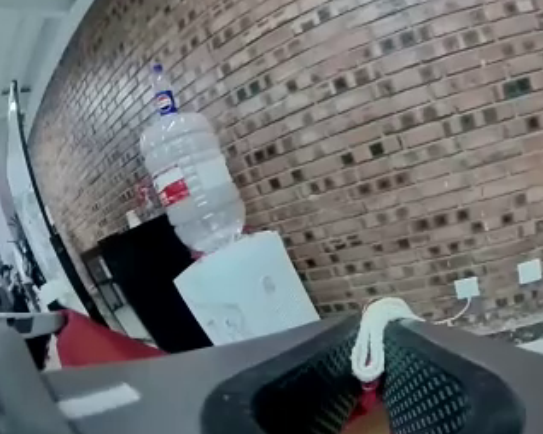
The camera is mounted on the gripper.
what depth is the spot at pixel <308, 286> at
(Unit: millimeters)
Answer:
1158
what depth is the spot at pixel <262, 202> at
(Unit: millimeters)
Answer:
1100
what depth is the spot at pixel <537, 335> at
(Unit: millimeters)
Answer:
657
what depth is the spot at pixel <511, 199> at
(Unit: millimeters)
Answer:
582
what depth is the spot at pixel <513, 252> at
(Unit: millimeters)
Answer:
634
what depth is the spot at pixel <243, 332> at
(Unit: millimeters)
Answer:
848
